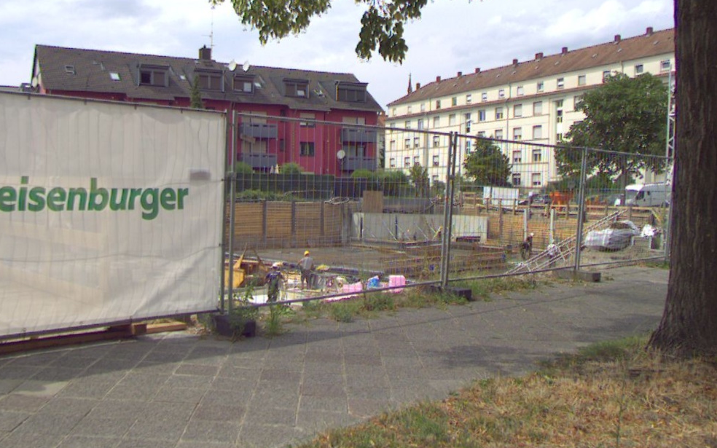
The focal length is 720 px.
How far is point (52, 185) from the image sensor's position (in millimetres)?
5312

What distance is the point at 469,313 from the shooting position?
794 centimetres

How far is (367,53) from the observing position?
5.86 metres

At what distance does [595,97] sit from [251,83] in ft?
99.1

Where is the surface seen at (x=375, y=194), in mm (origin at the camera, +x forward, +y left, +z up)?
(61659, -1275, 2415)

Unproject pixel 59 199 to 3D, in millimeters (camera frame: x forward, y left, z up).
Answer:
(5401, 2338, 182)

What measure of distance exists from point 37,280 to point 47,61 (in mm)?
61252

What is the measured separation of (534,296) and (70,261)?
5794mm

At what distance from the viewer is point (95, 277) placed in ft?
18.5

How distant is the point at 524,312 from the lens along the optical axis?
806cm

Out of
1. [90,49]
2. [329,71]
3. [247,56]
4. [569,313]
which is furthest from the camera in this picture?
[329,71]

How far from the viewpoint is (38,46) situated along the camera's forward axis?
200ft

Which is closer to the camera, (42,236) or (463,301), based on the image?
(42,236)

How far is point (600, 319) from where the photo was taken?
7.85 metres

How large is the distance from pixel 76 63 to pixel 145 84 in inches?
255

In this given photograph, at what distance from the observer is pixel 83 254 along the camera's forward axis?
5.57 m

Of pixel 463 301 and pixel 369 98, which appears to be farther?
pixel 369 98

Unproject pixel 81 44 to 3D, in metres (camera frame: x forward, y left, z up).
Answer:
(63.85, 25.70, 15.97)

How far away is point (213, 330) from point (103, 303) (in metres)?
16.7

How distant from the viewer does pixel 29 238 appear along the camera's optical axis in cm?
523

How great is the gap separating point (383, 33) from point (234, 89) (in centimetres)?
6212

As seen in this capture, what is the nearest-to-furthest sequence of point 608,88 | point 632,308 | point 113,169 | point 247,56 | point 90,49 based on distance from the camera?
1. point 113,169
2. point 632,308
3. point 608,88
4. point 90,49
5. point 247,56

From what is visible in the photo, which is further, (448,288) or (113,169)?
(448,288)
